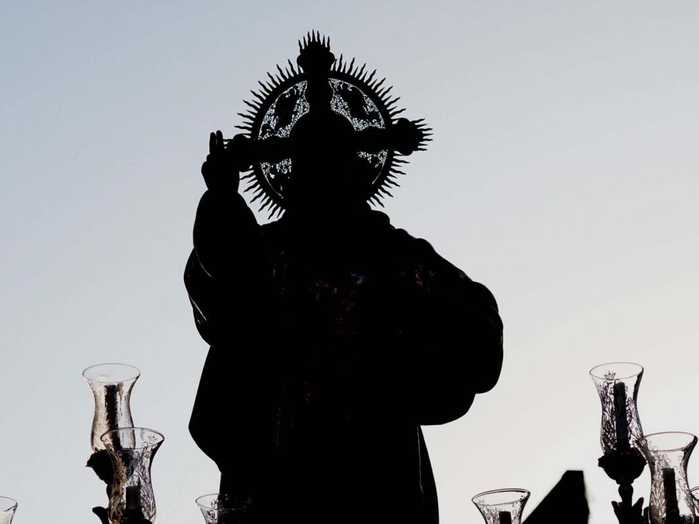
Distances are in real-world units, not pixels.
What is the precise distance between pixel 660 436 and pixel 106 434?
1964mm

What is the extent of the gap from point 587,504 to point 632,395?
29.5ft

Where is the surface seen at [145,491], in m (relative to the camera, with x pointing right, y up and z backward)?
(-0.69, -0.78, -9.54)

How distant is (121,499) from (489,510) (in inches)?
54.7

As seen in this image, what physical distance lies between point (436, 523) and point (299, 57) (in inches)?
88.1

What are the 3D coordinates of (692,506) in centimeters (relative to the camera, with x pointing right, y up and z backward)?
(119, -85, -973)

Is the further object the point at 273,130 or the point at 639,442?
the point at 273,130

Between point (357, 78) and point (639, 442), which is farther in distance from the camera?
point (357, 78)

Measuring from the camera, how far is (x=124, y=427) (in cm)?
1032

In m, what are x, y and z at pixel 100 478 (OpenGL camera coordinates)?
(-0.91, -0.79, -10.20)

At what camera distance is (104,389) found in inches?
414

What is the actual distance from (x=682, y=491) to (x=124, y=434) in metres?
1.95

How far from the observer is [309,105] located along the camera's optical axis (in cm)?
1190

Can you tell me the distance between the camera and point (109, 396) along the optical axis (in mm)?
10510

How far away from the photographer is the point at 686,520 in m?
9.66

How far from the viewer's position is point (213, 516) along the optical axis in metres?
9.49

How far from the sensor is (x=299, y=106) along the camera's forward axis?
11.9m

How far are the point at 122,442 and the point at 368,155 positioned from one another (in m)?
2.70

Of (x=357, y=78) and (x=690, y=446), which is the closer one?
(x=690, y=446)

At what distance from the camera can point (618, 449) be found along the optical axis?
10322mm

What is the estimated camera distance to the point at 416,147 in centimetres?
1164
